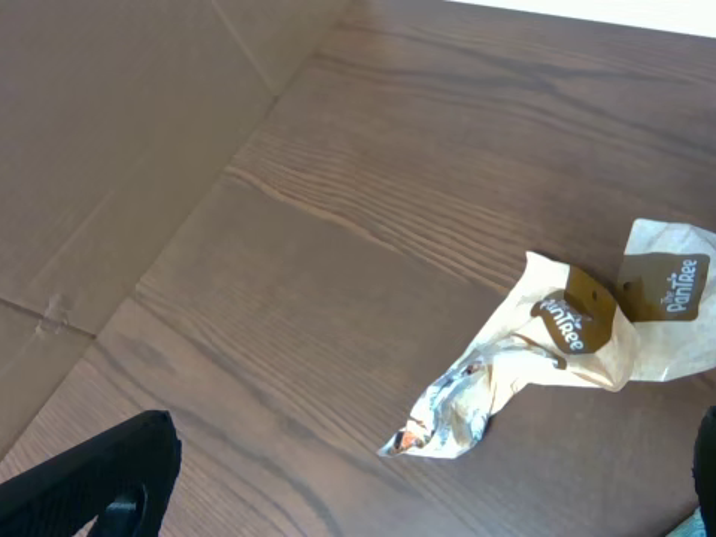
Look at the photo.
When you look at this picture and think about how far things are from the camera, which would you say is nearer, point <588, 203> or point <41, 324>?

Point <588, 203> is closer to the camera.

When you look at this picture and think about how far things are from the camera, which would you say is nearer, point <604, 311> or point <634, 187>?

Point <604, 311> is closer to the camera.

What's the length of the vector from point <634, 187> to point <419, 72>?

I'd say 299 mm.

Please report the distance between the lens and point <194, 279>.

Somewhere near 584 mm.

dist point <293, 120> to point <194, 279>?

Approximately 239 mm.

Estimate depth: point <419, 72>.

Maybe 597 mm.

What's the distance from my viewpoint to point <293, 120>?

I'd estimate 643 mm.

